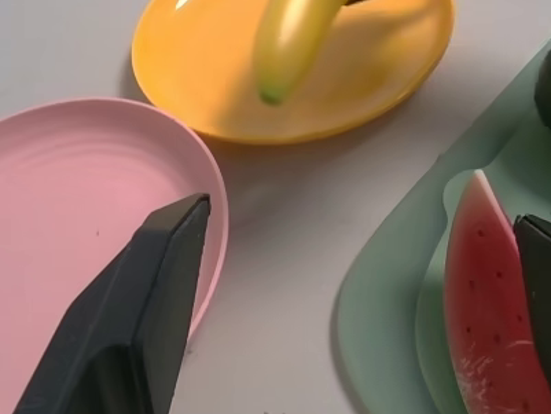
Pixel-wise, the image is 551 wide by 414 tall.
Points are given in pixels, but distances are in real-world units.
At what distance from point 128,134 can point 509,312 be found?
0.23 meters

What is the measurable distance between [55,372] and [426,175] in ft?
0.79

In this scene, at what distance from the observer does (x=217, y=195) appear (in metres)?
0.28

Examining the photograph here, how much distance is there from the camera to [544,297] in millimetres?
107

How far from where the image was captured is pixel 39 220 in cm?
31.8

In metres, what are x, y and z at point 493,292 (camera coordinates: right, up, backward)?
(0.079, -0.031, -0.192)

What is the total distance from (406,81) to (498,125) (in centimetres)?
6.0

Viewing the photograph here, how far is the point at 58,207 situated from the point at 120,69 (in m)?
0.12

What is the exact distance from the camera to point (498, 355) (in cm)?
18.8

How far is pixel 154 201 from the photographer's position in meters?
0.31

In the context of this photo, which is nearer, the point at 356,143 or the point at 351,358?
the point at 351,358

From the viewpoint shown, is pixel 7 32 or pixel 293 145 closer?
pixel 293 145

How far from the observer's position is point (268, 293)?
271mm

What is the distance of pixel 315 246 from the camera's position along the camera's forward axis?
0.914ft

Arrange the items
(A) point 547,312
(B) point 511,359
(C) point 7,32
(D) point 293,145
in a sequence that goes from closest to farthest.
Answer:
1. (A) point 547,312
2. (B) point 511,359
3. (D) point 293,145
4. (C) point 7,32

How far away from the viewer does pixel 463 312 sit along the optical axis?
8.16 inches

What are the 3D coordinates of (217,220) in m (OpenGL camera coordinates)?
(-0.029, -0.007, -0.276)

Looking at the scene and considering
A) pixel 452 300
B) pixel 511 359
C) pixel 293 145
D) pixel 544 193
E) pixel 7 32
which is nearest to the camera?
pixel 511 359

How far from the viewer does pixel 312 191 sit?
0.973 feet

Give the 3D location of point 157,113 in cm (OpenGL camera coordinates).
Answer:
(-6.7, 5.3, -31.3)

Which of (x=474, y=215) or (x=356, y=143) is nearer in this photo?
(x=474, y=215)

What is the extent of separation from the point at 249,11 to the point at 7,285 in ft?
0.76

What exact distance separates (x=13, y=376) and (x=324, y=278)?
158 millimetres
